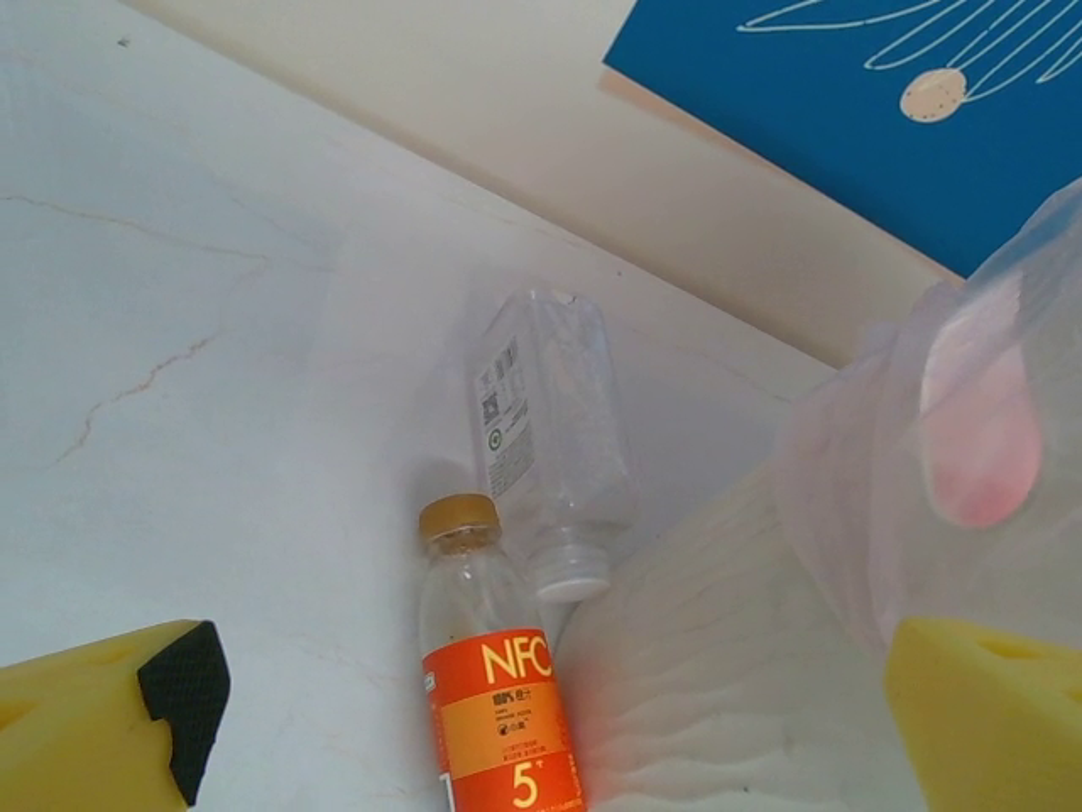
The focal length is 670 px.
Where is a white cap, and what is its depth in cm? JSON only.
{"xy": [568, 570], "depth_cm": 32.5}
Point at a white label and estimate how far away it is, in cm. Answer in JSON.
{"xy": [501, 384], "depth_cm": 37.6}
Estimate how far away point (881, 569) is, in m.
0.163
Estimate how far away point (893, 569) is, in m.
0.160
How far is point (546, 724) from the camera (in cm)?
27.7
